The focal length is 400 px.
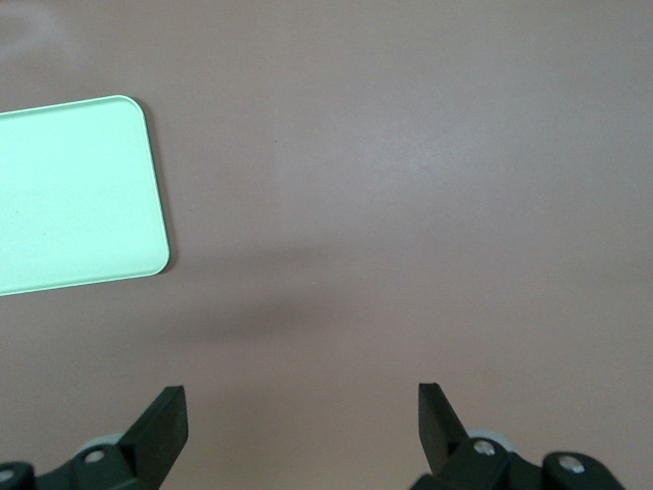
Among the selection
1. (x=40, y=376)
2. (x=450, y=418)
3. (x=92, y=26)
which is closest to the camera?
(x=450, y=418)

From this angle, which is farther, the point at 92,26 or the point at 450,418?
the point at 92,26

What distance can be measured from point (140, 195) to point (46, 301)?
0.766 ft

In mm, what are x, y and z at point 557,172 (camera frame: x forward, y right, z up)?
(567, 331, 108)

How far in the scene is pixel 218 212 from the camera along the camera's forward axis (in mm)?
592

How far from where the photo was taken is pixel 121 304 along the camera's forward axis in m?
0.615

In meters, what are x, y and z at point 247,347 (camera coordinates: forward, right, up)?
(0.617, -0.128, -0.158)

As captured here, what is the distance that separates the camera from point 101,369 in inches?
24.77

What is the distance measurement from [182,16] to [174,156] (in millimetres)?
197

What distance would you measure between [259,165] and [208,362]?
0.318m

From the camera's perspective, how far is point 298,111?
1.867 ft

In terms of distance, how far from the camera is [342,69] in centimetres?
56.0

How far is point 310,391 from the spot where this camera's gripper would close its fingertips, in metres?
0.489

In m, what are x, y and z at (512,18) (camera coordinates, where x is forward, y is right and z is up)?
(0.543, 0.255, 0.316)

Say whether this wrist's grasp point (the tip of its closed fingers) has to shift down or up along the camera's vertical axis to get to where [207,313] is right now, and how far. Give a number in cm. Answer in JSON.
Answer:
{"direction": "down", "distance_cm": 4.5}

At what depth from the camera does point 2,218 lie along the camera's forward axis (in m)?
0.594

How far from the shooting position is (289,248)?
0.595 meters

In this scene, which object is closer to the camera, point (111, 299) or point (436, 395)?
point (436, 395)

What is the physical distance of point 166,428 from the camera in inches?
5.12

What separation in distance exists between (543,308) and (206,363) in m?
0.526

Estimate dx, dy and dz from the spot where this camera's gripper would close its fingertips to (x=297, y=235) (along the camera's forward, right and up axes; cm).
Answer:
(42.8, -3.7, 7.7)

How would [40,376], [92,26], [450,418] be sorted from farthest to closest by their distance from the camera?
[40,376] > [92,26] > [450,418]

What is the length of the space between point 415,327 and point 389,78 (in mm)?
368

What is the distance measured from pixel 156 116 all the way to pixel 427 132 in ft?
1.295

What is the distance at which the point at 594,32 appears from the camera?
1.776ft

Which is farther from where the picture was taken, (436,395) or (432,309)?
(432,309)

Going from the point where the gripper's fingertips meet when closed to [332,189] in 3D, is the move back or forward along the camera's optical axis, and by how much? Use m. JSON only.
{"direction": "forward", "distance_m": 0.418}
